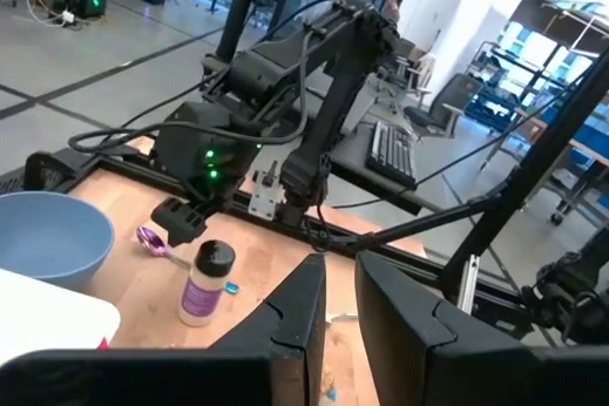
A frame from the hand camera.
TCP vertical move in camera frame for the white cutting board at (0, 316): down
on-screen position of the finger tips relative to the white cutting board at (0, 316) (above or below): above
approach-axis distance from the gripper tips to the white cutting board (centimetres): 18.6
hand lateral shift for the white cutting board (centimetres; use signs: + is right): -28.4
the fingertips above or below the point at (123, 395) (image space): above
